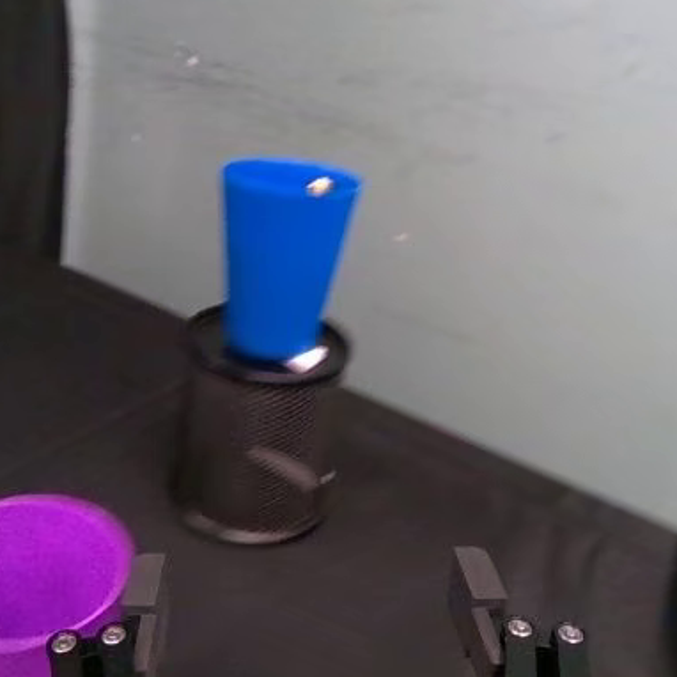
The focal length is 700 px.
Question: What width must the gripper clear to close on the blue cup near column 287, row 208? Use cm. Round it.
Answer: ~5 cm

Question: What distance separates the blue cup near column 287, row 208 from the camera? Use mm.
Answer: ~287 mm

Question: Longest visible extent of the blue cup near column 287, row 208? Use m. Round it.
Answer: ~0.10 m

